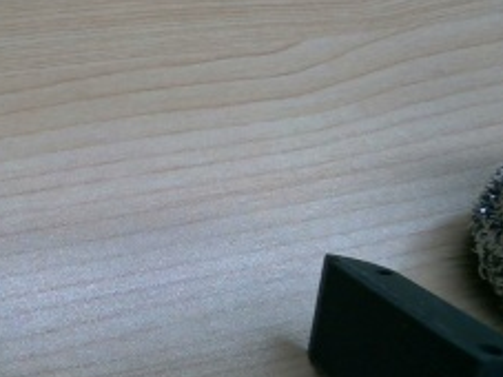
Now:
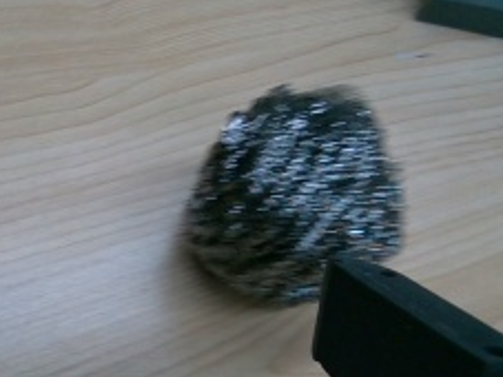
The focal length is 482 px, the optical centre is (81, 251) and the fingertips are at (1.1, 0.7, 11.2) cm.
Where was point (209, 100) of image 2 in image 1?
[459, 75]
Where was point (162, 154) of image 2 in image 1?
[403, 143]
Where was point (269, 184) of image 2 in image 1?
out of view
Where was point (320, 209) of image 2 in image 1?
out of view
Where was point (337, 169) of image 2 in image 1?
out of view
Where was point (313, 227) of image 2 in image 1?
out of view
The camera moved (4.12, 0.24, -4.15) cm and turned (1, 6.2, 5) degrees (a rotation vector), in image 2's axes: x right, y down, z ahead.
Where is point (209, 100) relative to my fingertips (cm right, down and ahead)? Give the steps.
Same point in image 1: (459, 75)
Lens distortion: small
With the camera's turn undone = (459, 75) rotated by (-1, -6.2, -5) degrees = (364, 69)
Parallax in x = 364 - 209 = 155 px
Pixels from centre = 364 - 81 = 283 px
Depth = (focal length * move right - pixels from centre * move ahead) / parallax = (482 * 4.12 - 283 * (-4.15)) / 155 = (1985.84 - (-1174.45)) / 155 = 3160.29 / 155 = 20.4 cm
Right of the camera = (x - centre x) * depth / focal length = (209 - 81) * 20.4 / 482 = 5.4 cm
Down from the camera = (y - centre y) * depth / focal length = (100 - 251) * 20.4 / 482 = -6.4 cm
From the fingertips = (right, down, depth) - fingertips = (5.4, -6.4, 20.4) - (1.1, 0.7, 11.2) = (4.3, -7.1, 9.2) cm
Is that point where the fingertips would close? no
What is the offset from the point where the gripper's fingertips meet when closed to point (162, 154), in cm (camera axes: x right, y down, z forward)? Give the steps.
Same point in image 1: (403, 143)
Lens distortion: small
With the camera's turn undone = (403, 143) rotated by (-1, -6.2, -5) degrees = (322, 134)
Parallax in x = 322 - 162 = 160 px
Pixels from centre = 322 - 81 = 241 px
Depth = (focal length * move right - pixels from centre * move ahead) / parallax = (482 * 4.12 - 241 * (-4.15)) / 160 = (1985.84 - (-1000.15)) / 160 = 2985.99 / 160 = 18.7 cm
Right of the camera = (x - centre x) * depth / focal length = (162 - 81) * 18.7 / 482 = 3.1 cm
Down from the camera = (y - centre y) * depth / focal length = (154 - 251) * 18.7 / 482 = -3.8 cm
From the fingertips = (right, down, depth) - fingertips = (3.1, -3.8, 18.7) - (1.1, 0.7, 11.2) = (2.0, -4.5, 7.5) cm
Is that point where the fingertips would close? no
